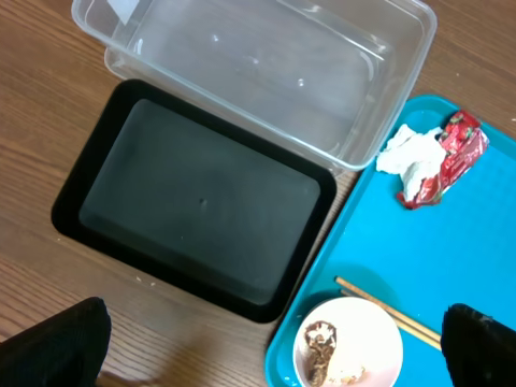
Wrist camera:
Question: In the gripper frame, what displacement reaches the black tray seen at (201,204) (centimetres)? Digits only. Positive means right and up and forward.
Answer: [-8.9, -12.0, 29.5]

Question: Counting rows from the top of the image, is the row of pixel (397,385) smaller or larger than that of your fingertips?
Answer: larger

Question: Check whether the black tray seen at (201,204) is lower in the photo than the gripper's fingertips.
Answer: no

